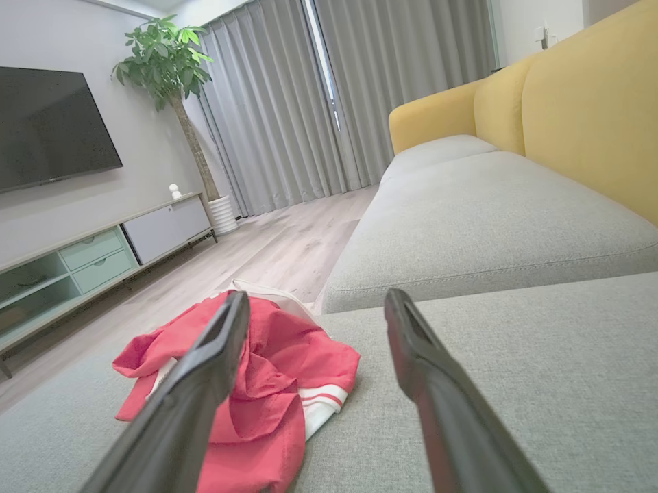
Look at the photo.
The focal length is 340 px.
<question>Judging from the image, how far is the spot at x=403, y=166 from the low media cabinet seen at x=64, y=274?
(A) 6.4 ft
(B) 11.6 ft
(C) 21.3 ft</question>
<answer>(A) 6.4 ft</answer>
<question>The spot at x=63, y=390 to the spot at x=449, y=114, how far?
(A) 5.1 ft
(B) 8.6 ft
(C) 3.1 ft
(D) 14.5 ft</question>
<answer>(B) 8.6 ft</answer>
<question>At what distance from the camera does the low media cabinet seen at x=64, y=274 appear?
(A) 5.9 ft
(B) 3.4 ft</question>
<answer>(A) 5.9 ft</answer>
